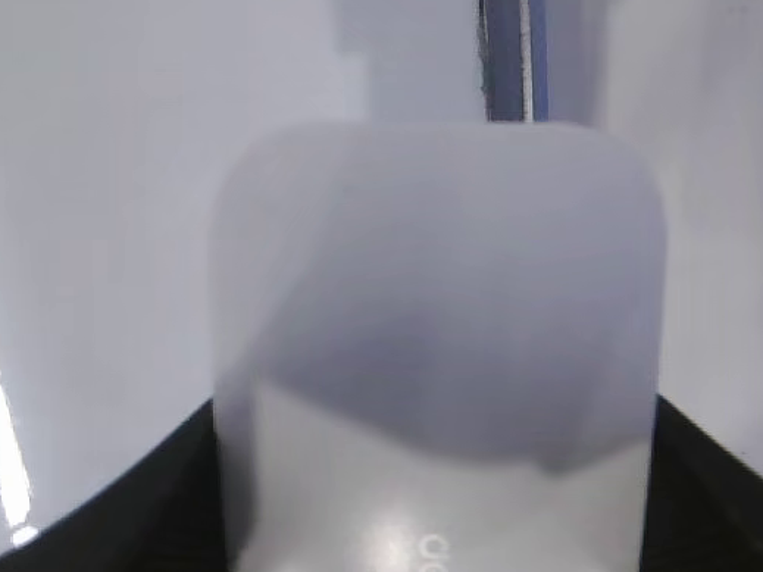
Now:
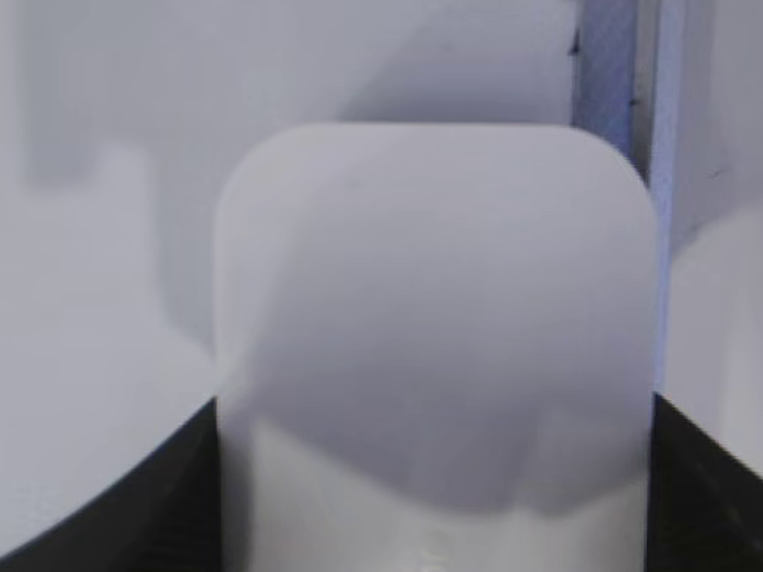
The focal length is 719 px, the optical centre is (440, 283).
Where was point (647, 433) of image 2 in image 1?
on the gripper
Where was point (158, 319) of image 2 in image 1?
out of view
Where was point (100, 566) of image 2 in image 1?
on the gripper
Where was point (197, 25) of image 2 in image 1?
out of view
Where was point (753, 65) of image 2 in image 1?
out of view
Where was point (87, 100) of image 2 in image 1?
out of view
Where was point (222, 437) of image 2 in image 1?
on the gripper
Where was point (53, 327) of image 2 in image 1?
out of view
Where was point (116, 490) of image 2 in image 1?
on the gripper
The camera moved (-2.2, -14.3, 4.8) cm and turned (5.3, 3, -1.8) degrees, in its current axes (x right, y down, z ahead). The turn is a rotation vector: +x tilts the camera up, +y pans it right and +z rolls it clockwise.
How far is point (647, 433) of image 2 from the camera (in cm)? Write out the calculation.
Same point in image 1: it moves with the camera, so can't triangulate
Depth by eye ≈ 10.2 cm
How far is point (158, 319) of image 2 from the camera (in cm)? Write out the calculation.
Same point in image 1: out of view, so can't triangulate
Depth by eye ≈ 13.5 cm
